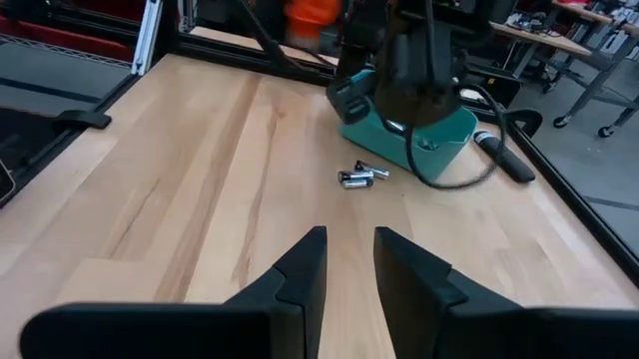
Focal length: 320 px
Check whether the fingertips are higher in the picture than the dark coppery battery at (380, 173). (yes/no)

no

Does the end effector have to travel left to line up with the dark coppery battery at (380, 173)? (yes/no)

no

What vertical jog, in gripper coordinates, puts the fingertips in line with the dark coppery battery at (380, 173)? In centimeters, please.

down: 9.6 cm

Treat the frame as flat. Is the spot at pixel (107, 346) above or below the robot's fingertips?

below

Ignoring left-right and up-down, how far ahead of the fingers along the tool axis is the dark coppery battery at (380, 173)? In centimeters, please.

34.3 cm

